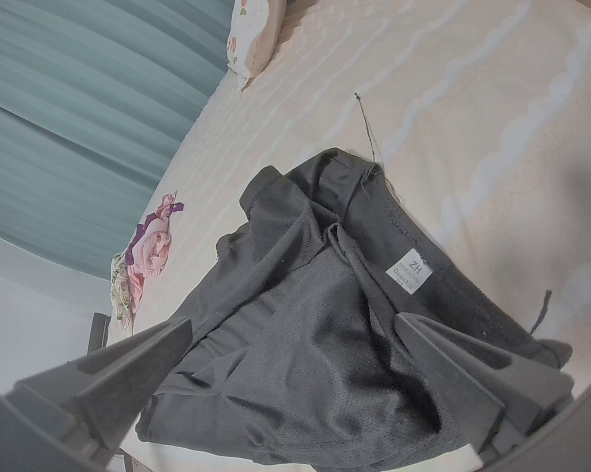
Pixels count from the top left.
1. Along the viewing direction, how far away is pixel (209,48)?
41.8 inches
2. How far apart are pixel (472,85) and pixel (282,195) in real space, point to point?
6.7 inches
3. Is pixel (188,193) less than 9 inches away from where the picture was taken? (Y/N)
N
